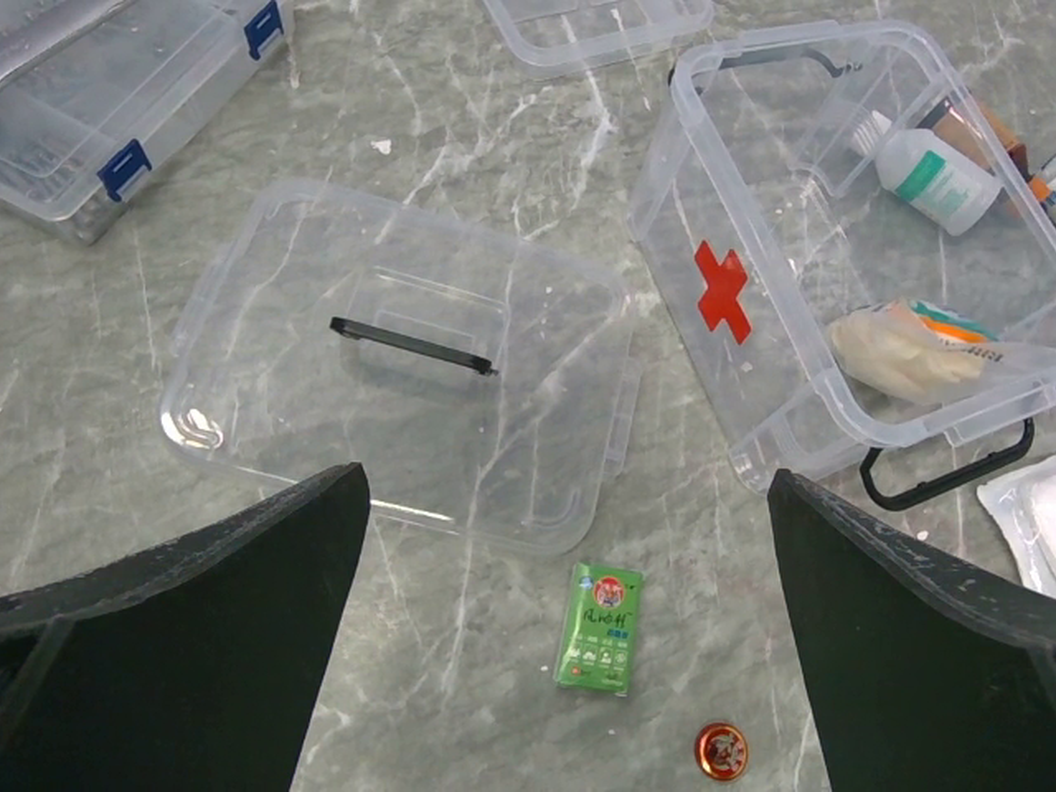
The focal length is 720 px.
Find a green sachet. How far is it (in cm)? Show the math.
Position in the image: (604, 593)
Endpoints: (590, 686), (609, 568)
Span in the image = sqrt((609 - 590)^2 + (686 - 568)^2) = 120 px
Physical span: about 5.6 cm
Distance = focal length * physical span / span in the image = 720 * 5.6 / 120 = 33.6 cm
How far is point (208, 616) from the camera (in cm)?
8.9
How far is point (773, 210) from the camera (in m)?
0.481
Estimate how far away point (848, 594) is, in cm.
10.5
